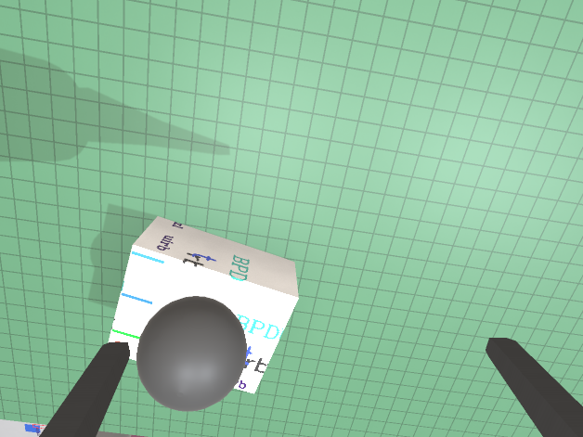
The direct distance between the spot at x=365, y=47 and the box seen at x=213, y=274 works out to 15 centimeters.
Of the ball seen at x=191, y=353 and the box seen at x=213, y=274, the shallower in depth is the ball.
Of the spot at x=276, y=414 and the spot at x=522, y=147, the lower depth value goes to the spot at x=522, y=147.
The camera is separated from the spot at x=365, y=47 by 19 centimeters.
From where the picture was taken, the spot at x=223, y=255 is about 21 centimeters away.
Between the spot at x=12, y=182 and the spot at x=213, y=359, the lens is nearest to the spot at x=213, y=359.
A straight line from the ball seen at x=191, y=353 to the spot at x=435, y=141 would be 18 centimeters long.
Going straight from the spot at x=276, y=414 to the spot at x=223, y=255 covers 16 centimeters.
